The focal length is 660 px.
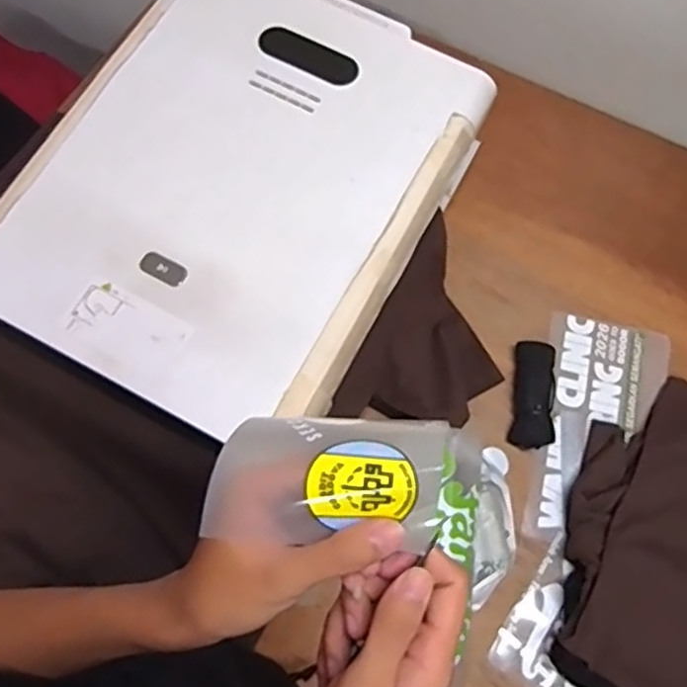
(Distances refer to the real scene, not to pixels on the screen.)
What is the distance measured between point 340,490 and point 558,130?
81.9 cm

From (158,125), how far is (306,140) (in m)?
0.162

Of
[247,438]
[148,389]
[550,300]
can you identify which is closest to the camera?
[247,438]

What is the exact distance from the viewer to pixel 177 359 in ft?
2.089

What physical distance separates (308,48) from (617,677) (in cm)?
75.5

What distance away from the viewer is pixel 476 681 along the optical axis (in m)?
0.719

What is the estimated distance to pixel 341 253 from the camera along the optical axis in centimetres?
67.9

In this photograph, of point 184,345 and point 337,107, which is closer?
point 184,345

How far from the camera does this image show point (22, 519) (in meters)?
0.735

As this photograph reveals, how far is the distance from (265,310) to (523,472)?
1.216 ft

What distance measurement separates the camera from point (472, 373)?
822 mm

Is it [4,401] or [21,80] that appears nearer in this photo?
[4,401]

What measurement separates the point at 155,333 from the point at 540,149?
61.7 centimetres

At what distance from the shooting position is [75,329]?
63.7cm

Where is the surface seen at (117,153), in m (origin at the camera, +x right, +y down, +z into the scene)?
(-0.243, -0.204, 0.702)

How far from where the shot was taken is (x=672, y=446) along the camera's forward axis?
2.607 feet

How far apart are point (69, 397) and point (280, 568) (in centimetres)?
47.2

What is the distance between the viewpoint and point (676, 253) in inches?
35.25

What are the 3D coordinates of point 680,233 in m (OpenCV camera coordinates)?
(0.458, -0.150, 0.909)

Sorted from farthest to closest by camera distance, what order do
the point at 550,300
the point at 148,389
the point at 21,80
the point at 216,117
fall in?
the point at 21,80, the point at 550,300, the point at 216,117, the point at 148,389

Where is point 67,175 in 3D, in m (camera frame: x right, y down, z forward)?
(-0.291, -0.177, 0.689)

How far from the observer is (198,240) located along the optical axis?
2.205ft
